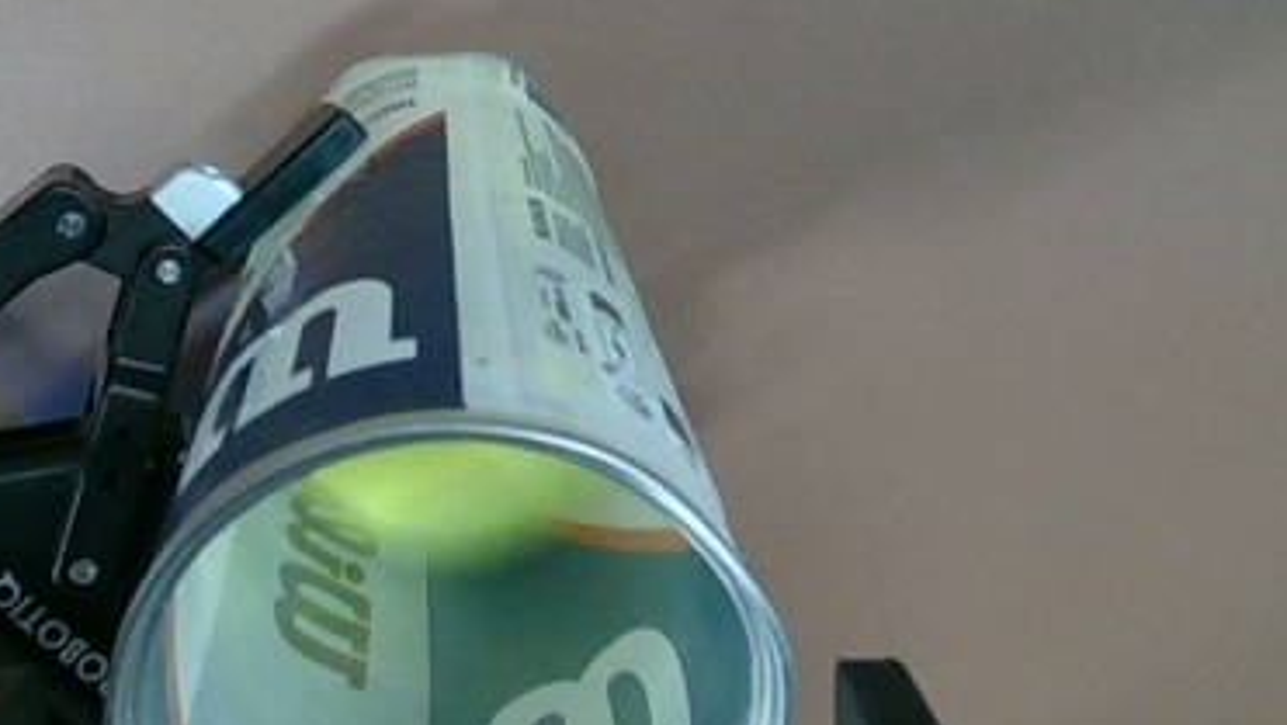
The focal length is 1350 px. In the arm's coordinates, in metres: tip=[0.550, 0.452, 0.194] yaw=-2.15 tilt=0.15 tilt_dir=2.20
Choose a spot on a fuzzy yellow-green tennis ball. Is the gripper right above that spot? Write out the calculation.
Fuzzy yellow-green tennis ball: at (459, 501)
Where the gripper would land: (477, 490)
Error right in the image ≈ -0.003 m
Error up in the image ≈ -0.002 m
Image right, in the arm's axes = (cos(yaw), sin(yaw)) = (cos(-2.15), sin(-2.15)) = (-0.547, -0.837)
Image up, in the arm's axes = (-sin(yaw), cos(yaw)) = (0.837, -0.547)
Move = error right × image right + error up × image up = -0.003 × (-0.547, -0.837) + (-0.002) × (0.837, -0.547) = (0.000, 0.004) m
Goal = tip + move = (0.550, 0.452) + (0.000, 0.004) = (0.550, 0.456) m
Length of the move = √(0.000² + 0.004²) = 0.004 m
Lined up (within 0.02 m)? 0.004 < 0.02, so yes
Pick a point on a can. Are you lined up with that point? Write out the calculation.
Can: at (449, 702)
Where the gripper would land: (477, 490)
Error right in the image ≈ -0.002 m
Error up in the image ≈ -0.019 m
Image right, in the arm's axes = (cos(yaw), sin(yaw)) = (cos(-2.15), sin(-2.15)) = (-0.547, -0.837)
Image up, in the arm's axes = (-sin(yaw), cos(yaw)) = (0.837, -0.547)
Move = error right × image right + error up × image up = -0.002 × (-0.547, -0.837) + (-0.019) × (0.837, -0.547) = (-0.015, 0.012) m
Goal = tip + move = (0.550, 0.452) + (-0.015, 0.012) = (0.535, 0.464) m
Length of the move = √((-0.015)² + 0.012²) = 0.019 m
Lined up (within 0.02 m)? 0.019 < 0.02, so yes
